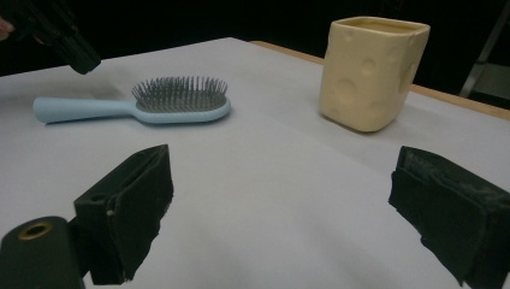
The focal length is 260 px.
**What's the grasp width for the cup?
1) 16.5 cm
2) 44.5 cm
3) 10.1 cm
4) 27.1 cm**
3) 10.1 cm

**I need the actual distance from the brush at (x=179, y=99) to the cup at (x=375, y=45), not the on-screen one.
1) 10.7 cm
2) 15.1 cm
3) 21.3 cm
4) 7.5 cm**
3) 21.3 cm

